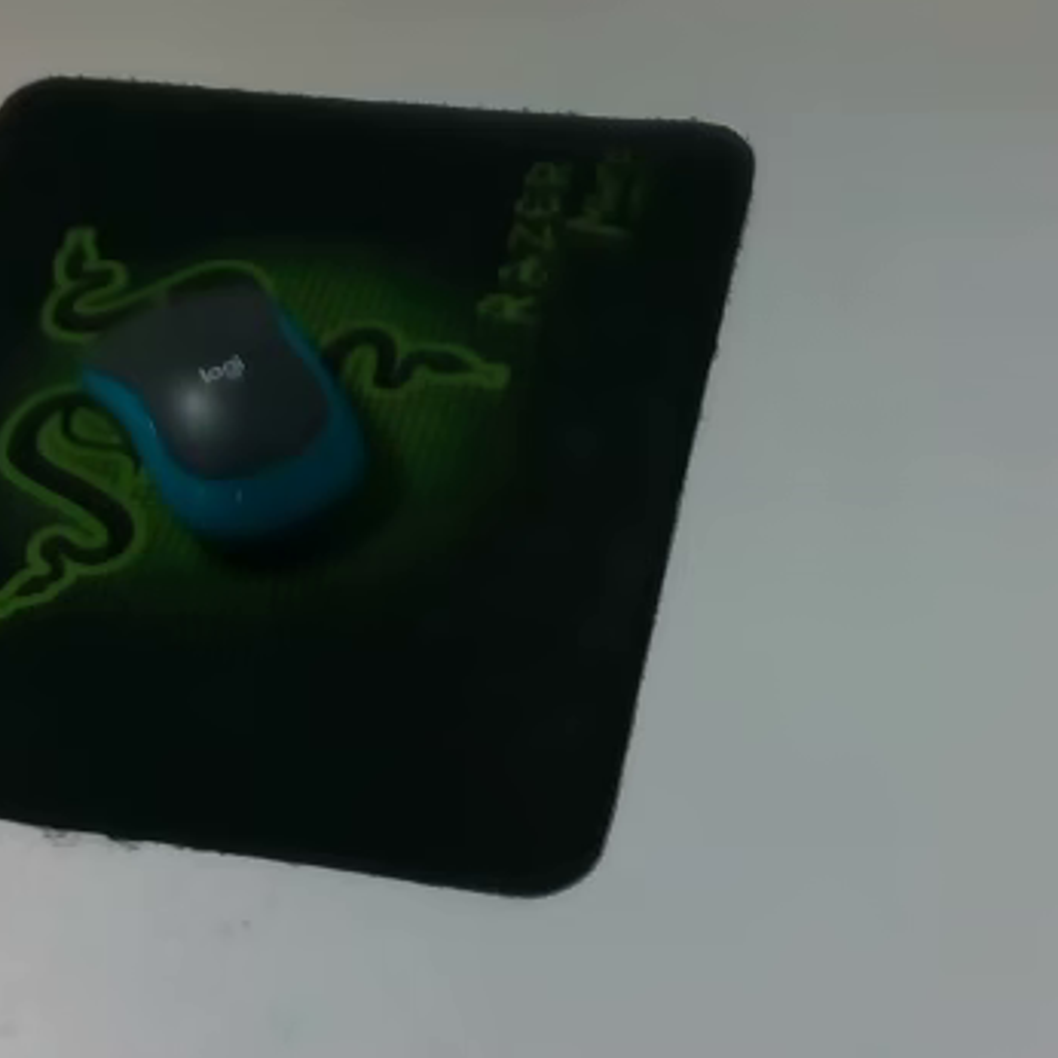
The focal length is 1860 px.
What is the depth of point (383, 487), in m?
0.493
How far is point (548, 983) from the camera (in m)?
0.402
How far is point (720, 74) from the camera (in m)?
0.591
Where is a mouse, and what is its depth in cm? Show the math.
Position in the image: (246, 432)
Edges: (158, 307), (307, 520)
Size in the image = √((307 - 158)² + (520 - 307)²) = 260 px
Actual size ≈ 7.0 cm
Distance from the camera = focal length · actual size / size in the image = 1860 · 7.0 / 260 = 50.1 cm
